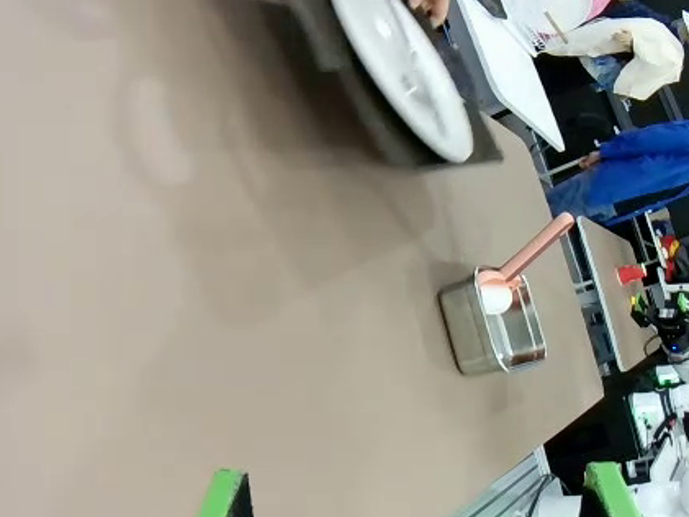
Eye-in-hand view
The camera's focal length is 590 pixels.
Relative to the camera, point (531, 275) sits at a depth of 981 millimeters.
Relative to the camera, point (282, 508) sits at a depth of 386 millimeters.
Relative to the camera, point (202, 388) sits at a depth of 373 millimeters.
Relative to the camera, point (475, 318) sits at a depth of 632 millimeters.
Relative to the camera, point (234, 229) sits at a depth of 450 millimeters.
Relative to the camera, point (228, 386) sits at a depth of 390 millimeters.
